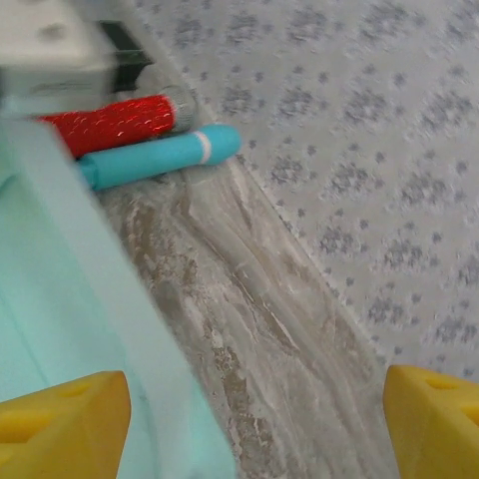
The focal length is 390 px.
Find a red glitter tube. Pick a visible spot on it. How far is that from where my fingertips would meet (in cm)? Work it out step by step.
Where the fingertips would meet: at (257, 387), depth ≈ 9.3 cm
Red glitter tube: at (135, 120), depth ≈ 37.0 cm
Ahead = object depth − fingertip depth = 37.0 − 9.3 = 27.7 cm
Right of the fingertips ≈ -11.3 cm
Down from the fingertips ≈ -15.0 cm
Total distance = √(ahead² + right² + down²) = √(27.7² + (-11.3)² + (-15.0)²) = 33.5 cm
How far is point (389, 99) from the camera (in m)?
0.431
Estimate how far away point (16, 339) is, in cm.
22.6
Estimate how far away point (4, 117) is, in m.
0.163
